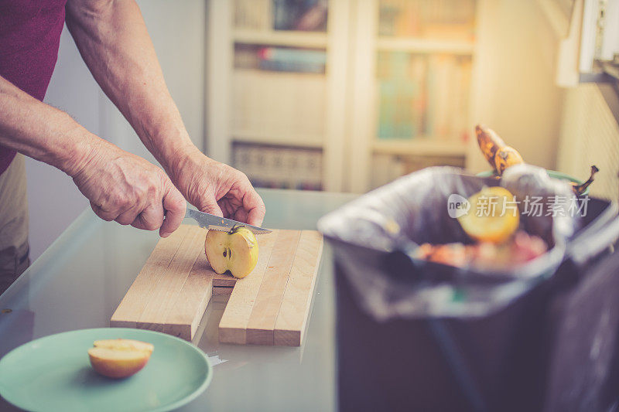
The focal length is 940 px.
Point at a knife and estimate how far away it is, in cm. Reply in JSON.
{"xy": [220, 223], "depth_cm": 133.9}
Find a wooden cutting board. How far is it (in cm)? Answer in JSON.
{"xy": [249, 296], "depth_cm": 126.1}
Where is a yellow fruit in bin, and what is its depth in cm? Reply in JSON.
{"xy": [491, 216], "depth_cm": 96.3}
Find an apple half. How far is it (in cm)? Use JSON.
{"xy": [119, 357], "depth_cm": 103.1}
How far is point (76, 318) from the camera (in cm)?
119.9
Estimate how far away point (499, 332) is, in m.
0.826
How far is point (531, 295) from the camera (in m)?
0.813
